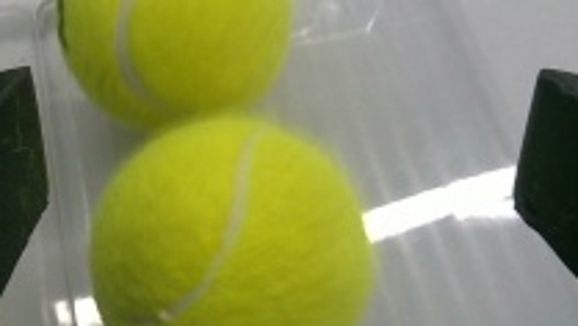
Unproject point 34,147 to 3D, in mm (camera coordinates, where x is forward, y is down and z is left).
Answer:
(91, -2, 40)

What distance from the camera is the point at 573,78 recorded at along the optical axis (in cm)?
9.7

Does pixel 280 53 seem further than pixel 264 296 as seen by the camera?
Yes

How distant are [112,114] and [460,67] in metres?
0.115

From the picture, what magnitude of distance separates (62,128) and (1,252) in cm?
11.0

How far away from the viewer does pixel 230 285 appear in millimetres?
118

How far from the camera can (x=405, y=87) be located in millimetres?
200

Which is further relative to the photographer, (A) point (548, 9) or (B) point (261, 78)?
(A) point (548, 9)

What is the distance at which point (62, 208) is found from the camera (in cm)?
17.2

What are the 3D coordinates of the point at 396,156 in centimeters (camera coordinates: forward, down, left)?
(18.9, -0.2, -3.3)

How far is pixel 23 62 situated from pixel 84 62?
0.171 ft

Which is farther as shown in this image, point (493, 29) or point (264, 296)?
point (493, 29)

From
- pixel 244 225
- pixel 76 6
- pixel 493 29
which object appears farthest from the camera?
pixel 493 29

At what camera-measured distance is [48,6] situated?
0.206 m

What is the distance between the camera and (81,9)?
0.153 metres

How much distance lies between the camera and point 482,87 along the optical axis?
0.203m

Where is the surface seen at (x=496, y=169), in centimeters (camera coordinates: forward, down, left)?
(19.1, 0.2, -6.4)

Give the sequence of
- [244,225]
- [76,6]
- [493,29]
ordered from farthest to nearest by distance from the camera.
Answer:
[493,29] > [76,6] > [244,225]

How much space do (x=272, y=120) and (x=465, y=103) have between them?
64 mm

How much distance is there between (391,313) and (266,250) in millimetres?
63

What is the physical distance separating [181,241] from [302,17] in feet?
0.370

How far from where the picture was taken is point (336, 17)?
20.8cm

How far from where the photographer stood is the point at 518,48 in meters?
0.212
